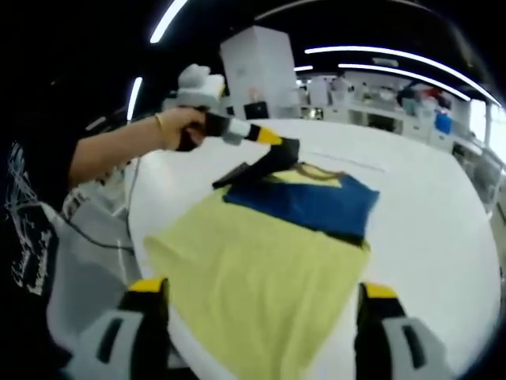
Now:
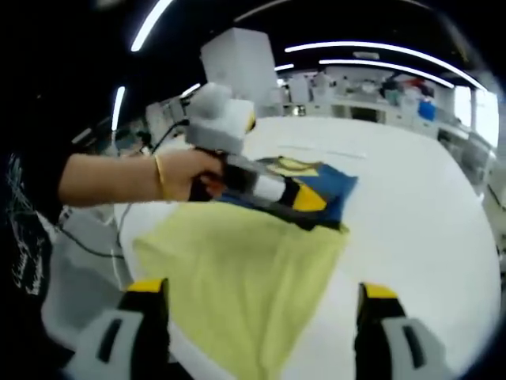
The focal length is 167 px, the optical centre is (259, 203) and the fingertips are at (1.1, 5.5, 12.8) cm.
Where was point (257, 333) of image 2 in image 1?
[275, 342]
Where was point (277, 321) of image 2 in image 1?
[299, 332]
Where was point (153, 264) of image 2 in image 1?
[167, 265]
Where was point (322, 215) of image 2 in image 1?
[345, 229]
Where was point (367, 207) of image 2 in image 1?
[387, 223]
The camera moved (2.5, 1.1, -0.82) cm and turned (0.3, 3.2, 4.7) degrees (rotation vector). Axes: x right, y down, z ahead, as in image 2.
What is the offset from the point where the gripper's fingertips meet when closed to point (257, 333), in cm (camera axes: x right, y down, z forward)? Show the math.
Same point in image 1: (275, 342)
Lens distortion: too large to triangulate
Depth by eye ≈ 13.5 cm
Right of the camera ≈ -0.3 cm
Down from the camera ≈ 13.5 cm
From the fingertips = (right, down, depth) − fingertips = (-0.3, 13.5, 13.5) − (1.1, 5.5, 12.8) = (-1.4, 8.0, 0.7) cm
Between the fingers? no
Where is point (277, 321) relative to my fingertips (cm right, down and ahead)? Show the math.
Same point in image 1: (299, 332)
Lens distortion: too large to triangulate
Depth by eye ≈ 14.3 cm
Right of the camera ≈ 1.9 cm
Down from the camera ≈ 12.4 cm
From the fingertips = (right, down, depth) − fingertips = (1.9, 12.4, 14.3) − (1.1, 5.5, 12.8) = (0.8, 6.9, 1.5) cm
Between the fingers? no
